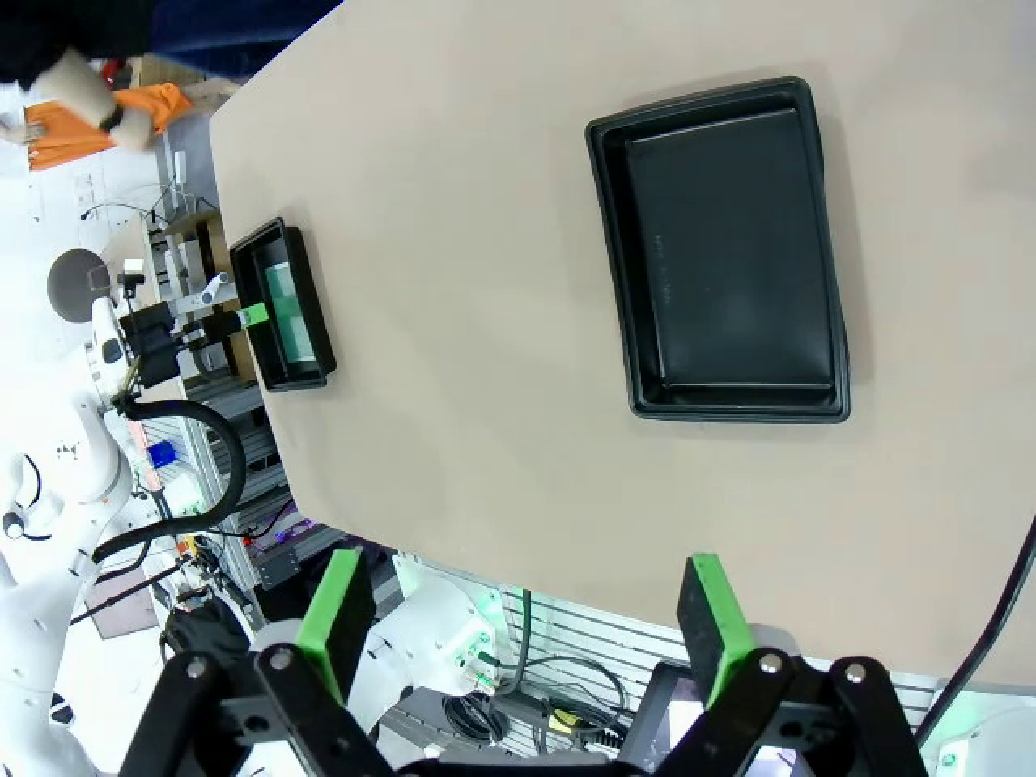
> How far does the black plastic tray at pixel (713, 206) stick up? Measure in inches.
It's 1.2 inches tall.
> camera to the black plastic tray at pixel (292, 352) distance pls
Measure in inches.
It's roughly 26.5 inches from the lens.
